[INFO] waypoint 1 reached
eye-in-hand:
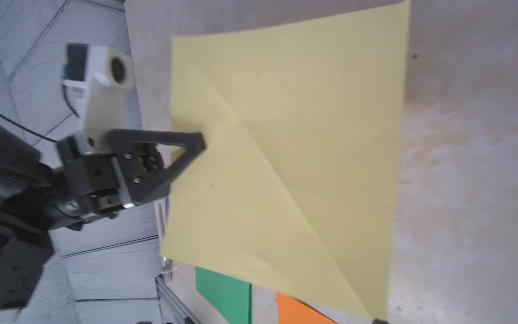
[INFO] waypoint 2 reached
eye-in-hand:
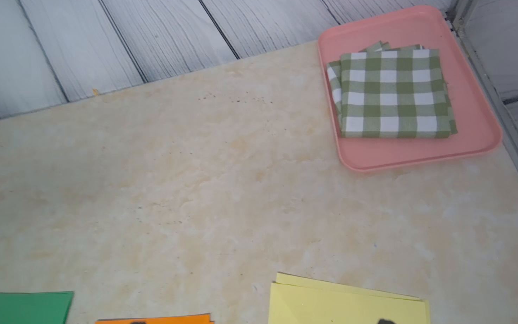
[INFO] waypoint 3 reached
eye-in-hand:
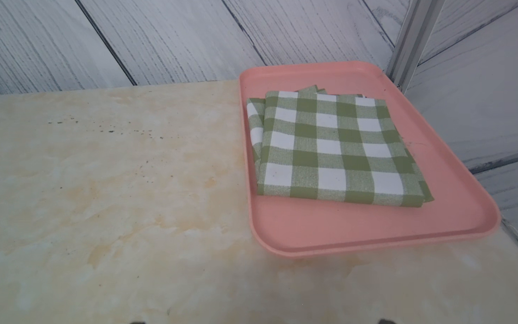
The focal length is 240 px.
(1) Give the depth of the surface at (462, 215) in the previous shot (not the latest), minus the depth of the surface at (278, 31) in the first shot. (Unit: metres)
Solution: 0.124 metres
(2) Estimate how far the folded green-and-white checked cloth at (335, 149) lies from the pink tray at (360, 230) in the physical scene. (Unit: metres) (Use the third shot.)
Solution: 0.082 metres
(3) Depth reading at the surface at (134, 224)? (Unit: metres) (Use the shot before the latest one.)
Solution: 0.414 metres
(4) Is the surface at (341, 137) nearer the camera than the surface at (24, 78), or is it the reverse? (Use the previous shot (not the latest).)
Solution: the surface at (341, 137)
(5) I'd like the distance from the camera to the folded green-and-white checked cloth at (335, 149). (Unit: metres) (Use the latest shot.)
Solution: 0.244 metres
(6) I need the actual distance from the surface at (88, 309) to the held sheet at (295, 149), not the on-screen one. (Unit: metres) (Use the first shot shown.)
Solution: 0.786 metres
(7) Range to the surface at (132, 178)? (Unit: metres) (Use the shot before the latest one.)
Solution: 0.463 metres
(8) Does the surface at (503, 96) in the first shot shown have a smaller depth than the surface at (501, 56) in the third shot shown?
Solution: yes
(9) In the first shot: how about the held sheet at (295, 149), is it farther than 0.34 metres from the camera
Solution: no
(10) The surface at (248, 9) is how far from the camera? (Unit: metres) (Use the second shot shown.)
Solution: 0.494 metres
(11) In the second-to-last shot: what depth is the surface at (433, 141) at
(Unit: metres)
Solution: 0.349 metres
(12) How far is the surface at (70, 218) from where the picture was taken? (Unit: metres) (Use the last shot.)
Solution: 0.220 metres
